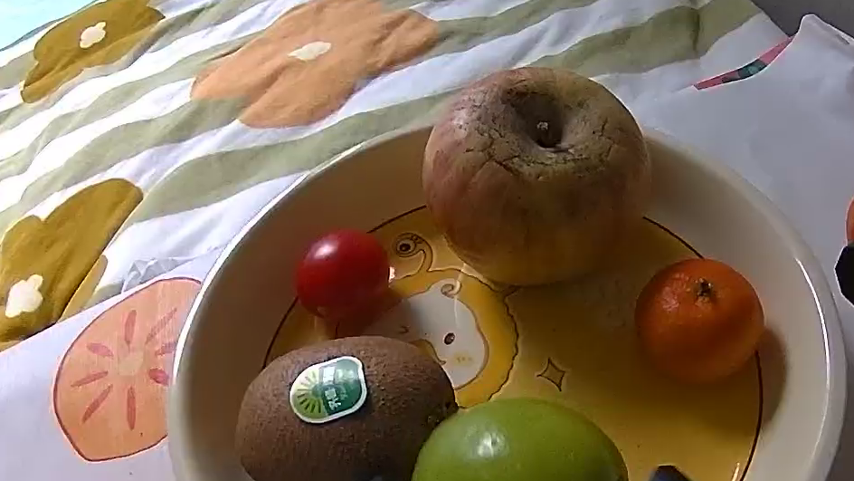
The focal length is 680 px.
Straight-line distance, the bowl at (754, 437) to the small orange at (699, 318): forty millimetres.
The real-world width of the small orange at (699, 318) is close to thirty-eight millimetres.
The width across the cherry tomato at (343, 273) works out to thirty-three millimetres.
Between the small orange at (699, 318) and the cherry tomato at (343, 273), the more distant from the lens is the cherry tomato.
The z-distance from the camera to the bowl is one hundred eighty-nine millimetres.
